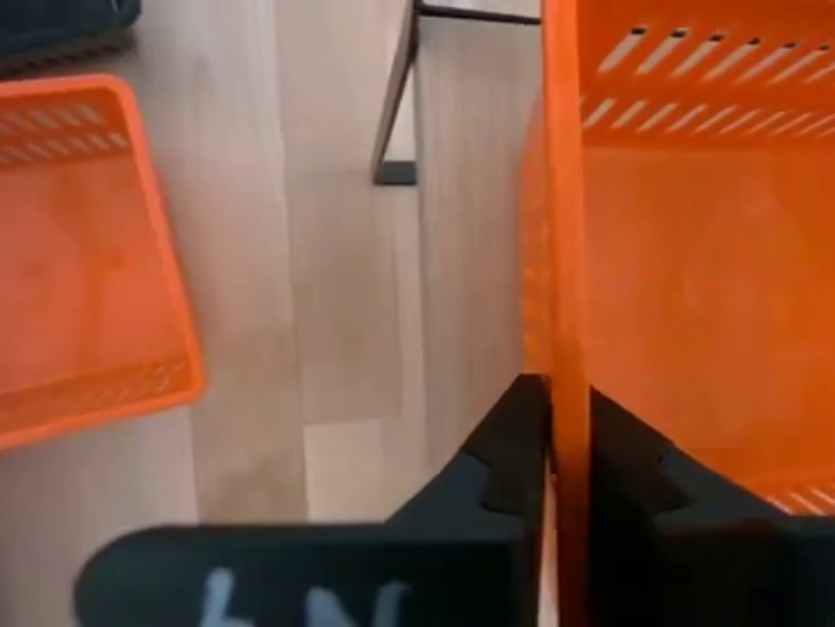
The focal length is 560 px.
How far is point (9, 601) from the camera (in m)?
0.24
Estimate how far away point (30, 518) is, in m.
0.24
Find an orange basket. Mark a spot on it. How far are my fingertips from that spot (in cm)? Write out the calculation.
Where the fingertips would meet: at (546, 412), depth ≈ 10.9 cm
Orange basket: at (68, 342), depth ≈ 23.8 cm
Ahead = object depth - fingertip depth = 23.8 - 10.9 = 12.9 cm
Right of the fingertips ≈ -19.2 cm
Down from the fingertips ≈ -0.7 cm
Total distance = sqrt(ahead^2 + right^2 + down^2) = sqrt(12.9^2 + (-19.2)^2 + (-0.7)^2) = 23.1 cm
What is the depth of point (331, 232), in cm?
26.6
